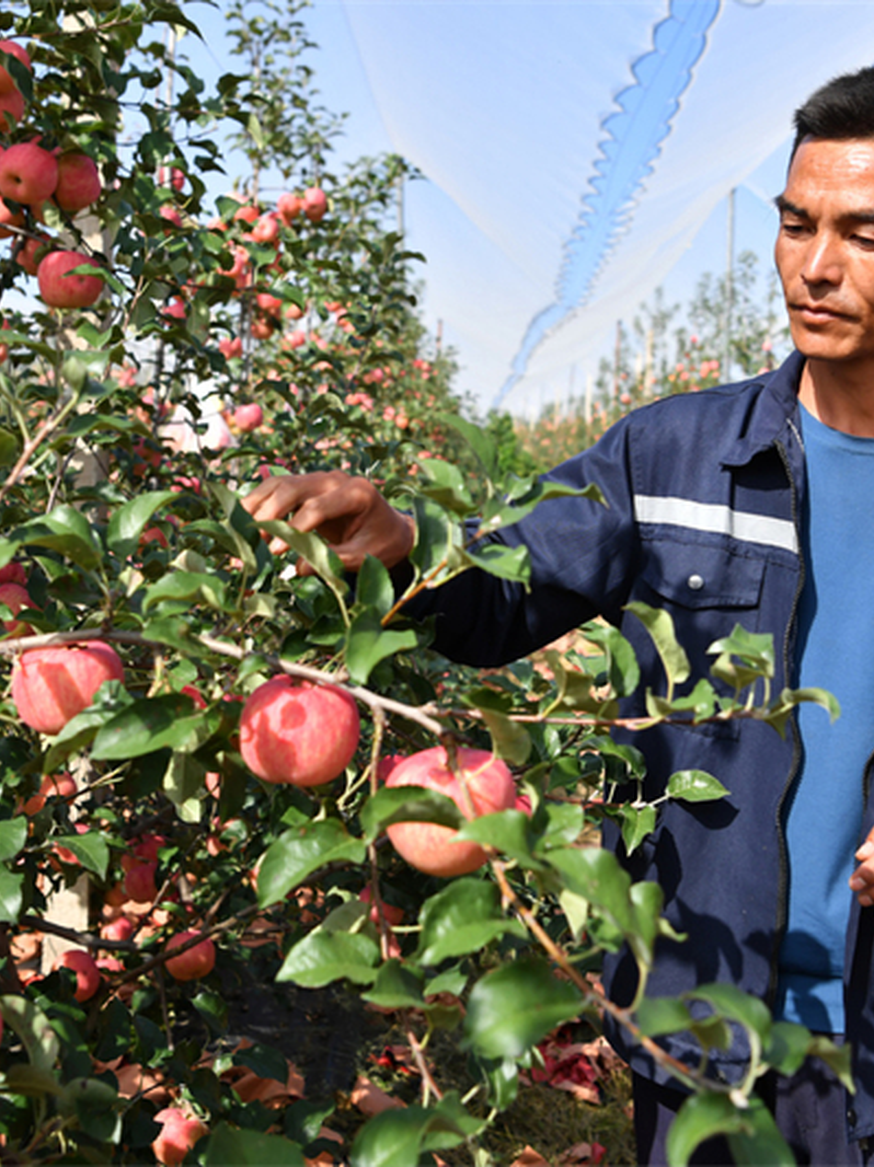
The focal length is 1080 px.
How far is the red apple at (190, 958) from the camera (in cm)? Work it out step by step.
Edge pixels: (189, 929), (189, 980)
Physical size ≈ 7.2 cm
Apparent size = 980 - 929 = 51 px
Distance from the camera = focal length · physical size / apparent size = 1080 · 7.2 / 51 = 152.5 cm
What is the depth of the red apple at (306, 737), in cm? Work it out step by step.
Edge pixels: (239, 730), (359, 730)
Physical size ≈ 8.9 cm
Apparent size = 359 - 239 = 120 px
Distance from the camera = focal length · physical size / apparent size = 1080 · 8.9 / 120 = 80.1 cm
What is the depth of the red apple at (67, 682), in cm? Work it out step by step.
Edge pixels: (11, 679), (121, 678)
Physical size ≈ 8.9 cm
Apparent size = √((121 - 11)² + (679 - 678)²) = 110 px
Distance from the camera = focal length · physical size / apparent size = 1080 · 8.9 / 110 = 87.4 cm
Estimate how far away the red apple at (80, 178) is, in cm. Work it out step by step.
Edge pixels: (75, 152), (75, 211)
Physical size ≈ 8.8 cm
Apparent size = 211 - 152 = 59 px
Distance from the camera = focal length · physical size / apparent size = 1080 · 8.8 / 59 = 161.1 cm
